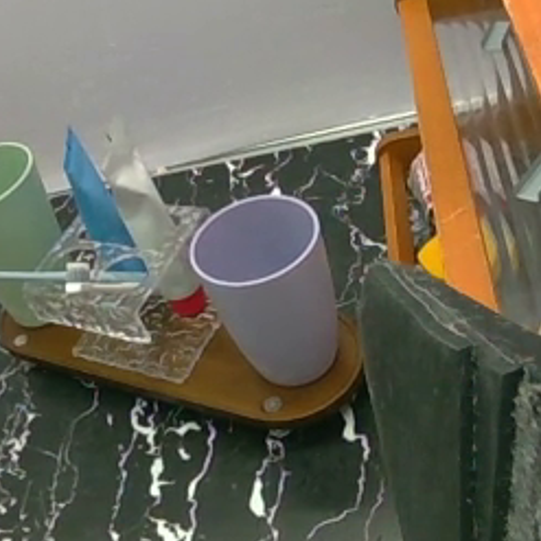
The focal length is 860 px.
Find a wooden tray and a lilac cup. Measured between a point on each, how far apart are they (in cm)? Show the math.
Wooden tray: pixel (222, 386), depth ≈ 56.4 cm
Lilac cup: pixel (285, 327), depth ≈ 50.0 cm
Offset across the image ≈ 5.9 cm
Depth offset = 56.4 - 50.0 = 6.4 cm
Total distance = sqrt(offset across the image^2 + depth offset^2) = sqrt(5.9^2 + 6.4^2) = 8.7 cm
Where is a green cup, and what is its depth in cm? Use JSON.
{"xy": [7, 239], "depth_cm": 61.2}
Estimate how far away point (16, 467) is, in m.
0.60
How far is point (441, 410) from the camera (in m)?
0.11
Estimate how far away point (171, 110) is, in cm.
84.0
